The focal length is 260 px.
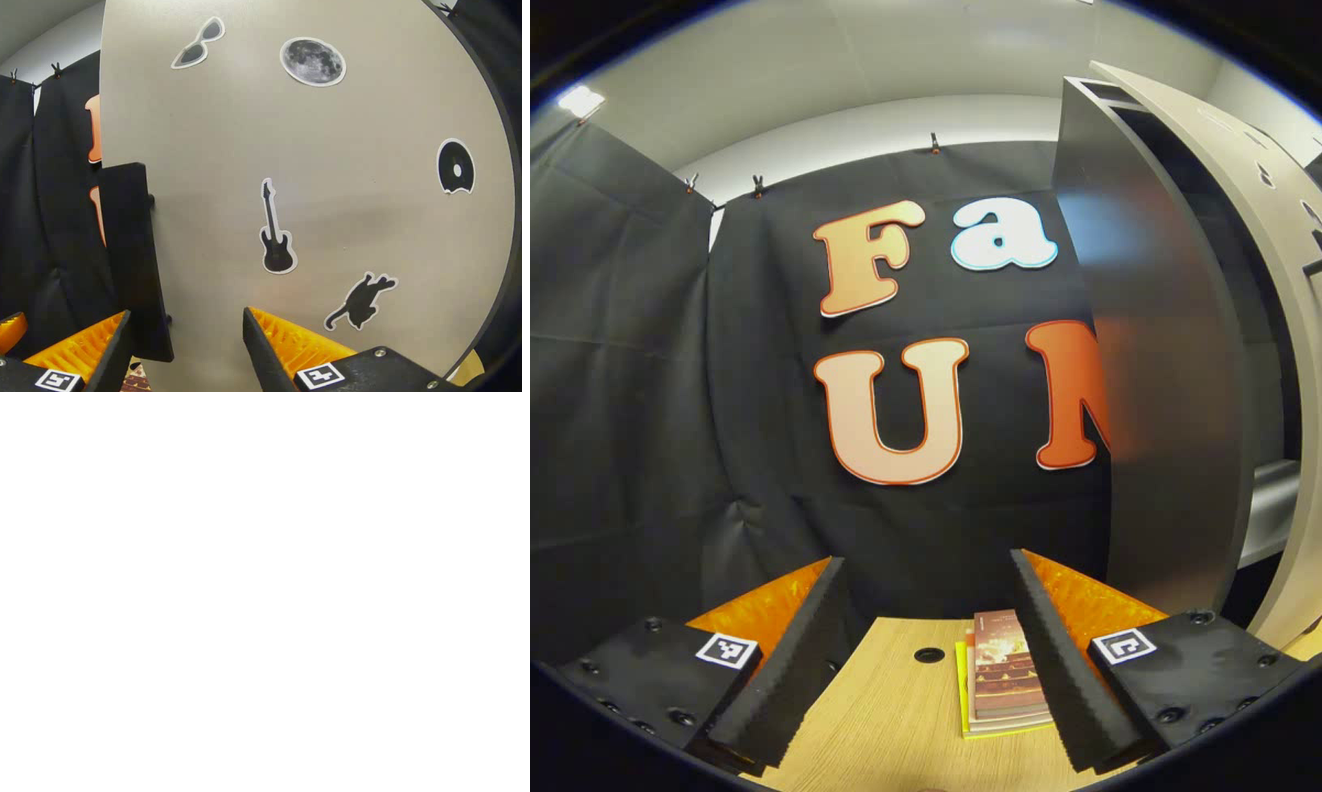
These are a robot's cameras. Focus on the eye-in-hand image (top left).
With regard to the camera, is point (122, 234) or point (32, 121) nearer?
point (122, 234)

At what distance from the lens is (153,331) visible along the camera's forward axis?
0.371ft

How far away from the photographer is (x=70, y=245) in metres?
0.566

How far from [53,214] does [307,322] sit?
0.731m

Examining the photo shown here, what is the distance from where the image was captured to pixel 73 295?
23.26 inches

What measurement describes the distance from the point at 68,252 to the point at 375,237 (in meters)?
0.763

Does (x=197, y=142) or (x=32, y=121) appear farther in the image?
(x=32, y=121)

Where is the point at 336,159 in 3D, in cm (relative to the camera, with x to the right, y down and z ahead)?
(4.1, -2.1, 13.3)

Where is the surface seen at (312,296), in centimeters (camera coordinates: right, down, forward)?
(3.2, 6.2, 13.4)

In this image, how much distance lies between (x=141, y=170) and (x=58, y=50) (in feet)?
6.000

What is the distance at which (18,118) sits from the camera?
0.481m

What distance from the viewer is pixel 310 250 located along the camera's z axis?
0.134 metres

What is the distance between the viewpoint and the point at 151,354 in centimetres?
11.2

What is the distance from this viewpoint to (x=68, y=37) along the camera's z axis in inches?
39.99

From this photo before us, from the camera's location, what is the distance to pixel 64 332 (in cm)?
60.8

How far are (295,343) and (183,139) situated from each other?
13.5 centimetres

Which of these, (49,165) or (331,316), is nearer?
(331,316)

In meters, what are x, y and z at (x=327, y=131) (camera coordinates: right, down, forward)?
(0.037, -0.039, 0.133)

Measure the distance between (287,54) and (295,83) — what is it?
23mm

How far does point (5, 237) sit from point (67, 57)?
1.325 m

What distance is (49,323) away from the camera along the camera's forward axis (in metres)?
0.595
